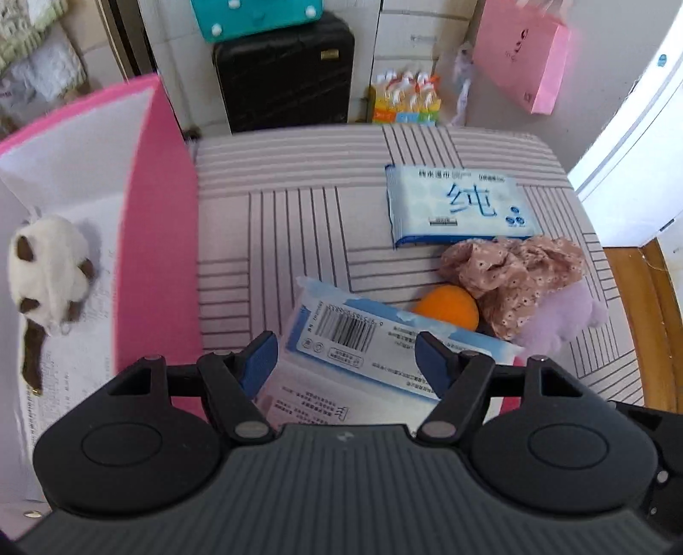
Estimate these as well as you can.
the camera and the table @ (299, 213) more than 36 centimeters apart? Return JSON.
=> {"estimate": false}
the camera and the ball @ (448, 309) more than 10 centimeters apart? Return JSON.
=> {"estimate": true}
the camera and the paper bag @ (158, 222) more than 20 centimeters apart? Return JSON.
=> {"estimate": false}
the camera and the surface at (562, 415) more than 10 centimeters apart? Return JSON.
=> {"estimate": false}
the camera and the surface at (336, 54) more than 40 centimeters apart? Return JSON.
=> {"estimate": true}
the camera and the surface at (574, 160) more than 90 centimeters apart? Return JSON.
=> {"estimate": false}
